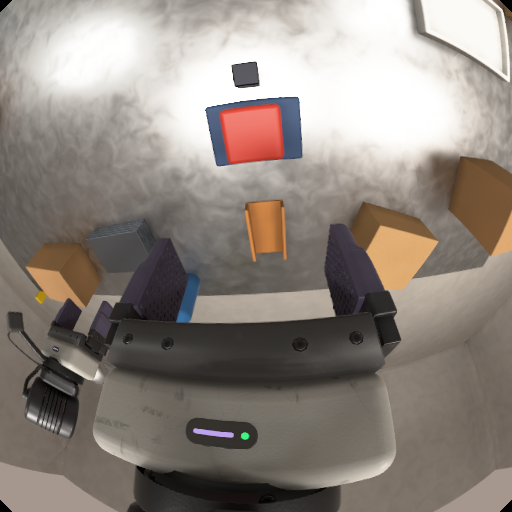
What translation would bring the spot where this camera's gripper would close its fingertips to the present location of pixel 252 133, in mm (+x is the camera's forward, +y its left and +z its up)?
(147, 2, 179)

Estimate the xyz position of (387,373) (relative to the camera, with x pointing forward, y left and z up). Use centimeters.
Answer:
(416.4, -337.7, -301.7)

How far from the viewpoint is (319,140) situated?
1.281ft

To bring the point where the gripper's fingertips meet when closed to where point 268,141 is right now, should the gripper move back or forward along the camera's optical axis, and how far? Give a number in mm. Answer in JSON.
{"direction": "forward", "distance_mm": 155}

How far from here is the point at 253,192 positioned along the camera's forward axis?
0.482 meters

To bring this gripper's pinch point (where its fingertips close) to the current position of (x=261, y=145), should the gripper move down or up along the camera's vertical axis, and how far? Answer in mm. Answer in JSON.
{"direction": "up", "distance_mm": 165}

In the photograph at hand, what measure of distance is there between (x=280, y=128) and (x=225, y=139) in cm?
8.4

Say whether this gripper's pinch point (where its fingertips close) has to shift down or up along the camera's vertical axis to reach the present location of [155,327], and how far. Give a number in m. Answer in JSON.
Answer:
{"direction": "down", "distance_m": 0.027}

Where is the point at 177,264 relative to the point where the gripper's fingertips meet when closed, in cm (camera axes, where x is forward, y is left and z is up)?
(0.0, 4.7, -0.7)

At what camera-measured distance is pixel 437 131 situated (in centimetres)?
32.3

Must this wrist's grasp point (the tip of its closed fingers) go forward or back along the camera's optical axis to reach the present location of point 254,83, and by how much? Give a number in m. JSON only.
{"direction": "forward", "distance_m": 0.119}

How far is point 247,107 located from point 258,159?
8.4cm

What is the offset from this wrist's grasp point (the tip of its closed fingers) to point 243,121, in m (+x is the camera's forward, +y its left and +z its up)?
(0.134, 0.015, 0.193)

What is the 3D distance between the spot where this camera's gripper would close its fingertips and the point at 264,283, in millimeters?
575

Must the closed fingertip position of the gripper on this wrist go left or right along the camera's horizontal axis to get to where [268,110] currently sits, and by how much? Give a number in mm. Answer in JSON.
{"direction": "right", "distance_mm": 21}

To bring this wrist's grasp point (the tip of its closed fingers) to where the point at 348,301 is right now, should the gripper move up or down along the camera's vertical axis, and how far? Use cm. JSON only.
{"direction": "down", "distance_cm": 2.1}

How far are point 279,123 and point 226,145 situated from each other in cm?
8.6

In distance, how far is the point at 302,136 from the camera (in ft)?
1.272

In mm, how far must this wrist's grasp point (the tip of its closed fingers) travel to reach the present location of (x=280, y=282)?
575

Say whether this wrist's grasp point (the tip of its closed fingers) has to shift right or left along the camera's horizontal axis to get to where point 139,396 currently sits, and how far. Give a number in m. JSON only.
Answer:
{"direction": "left", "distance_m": 0.032}
